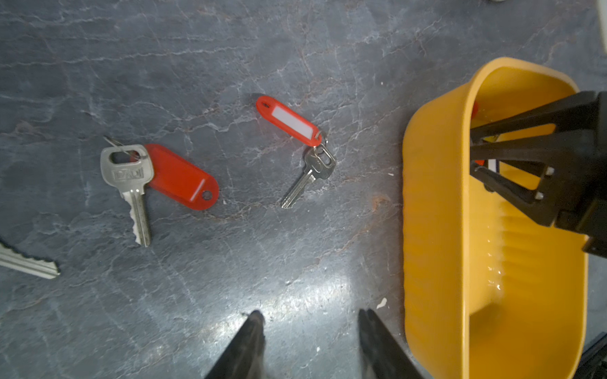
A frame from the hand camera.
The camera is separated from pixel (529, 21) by 26.3 cm.
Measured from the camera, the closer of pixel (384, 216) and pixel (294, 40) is pixel (294, 40).
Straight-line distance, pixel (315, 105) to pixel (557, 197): 17.9 cm.
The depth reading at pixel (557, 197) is 15.2 cm.
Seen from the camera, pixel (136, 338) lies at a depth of 13.5 cm.
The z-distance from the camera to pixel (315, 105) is 17.0 cm.
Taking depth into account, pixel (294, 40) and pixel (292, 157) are 7.8 cm apart.
